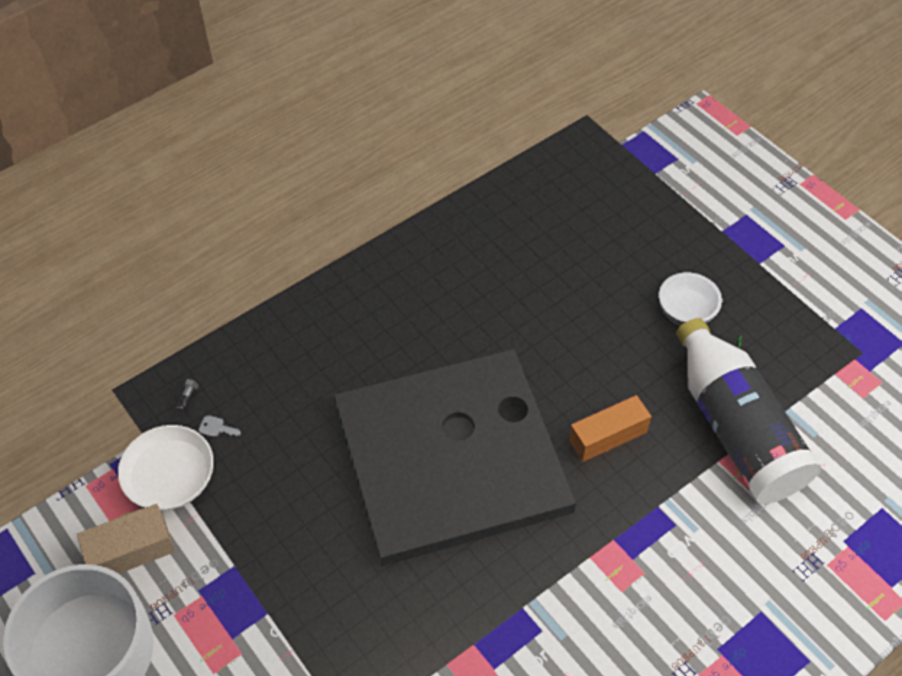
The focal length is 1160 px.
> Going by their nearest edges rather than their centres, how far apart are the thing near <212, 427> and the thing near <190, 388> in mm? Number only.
23
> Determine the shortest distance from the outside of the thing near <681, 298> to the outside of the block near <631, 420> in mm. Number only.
108
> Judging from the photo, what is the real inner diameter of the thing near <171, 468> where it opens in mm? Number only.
86
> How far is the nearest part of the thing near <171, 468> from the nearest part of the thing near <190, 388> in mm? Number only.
27
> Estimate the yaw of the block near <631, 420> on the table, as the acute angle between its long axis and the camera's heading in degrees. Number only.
63
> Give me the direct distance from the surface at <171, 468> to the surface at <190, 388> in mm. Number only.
87
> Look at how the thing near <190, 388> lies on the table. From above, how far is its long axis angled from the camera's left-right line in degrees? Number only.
74
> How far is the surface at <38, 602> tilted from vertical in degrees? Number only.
1
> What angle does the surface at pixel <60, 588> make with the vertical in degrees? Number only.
1
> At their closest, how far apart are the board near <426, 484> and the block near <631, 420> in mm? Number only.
21
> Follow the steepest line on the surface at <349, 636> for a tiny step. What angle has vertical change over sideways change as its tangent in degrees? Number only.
0
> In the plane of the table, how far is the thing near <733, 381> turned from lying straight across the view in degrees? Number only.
68
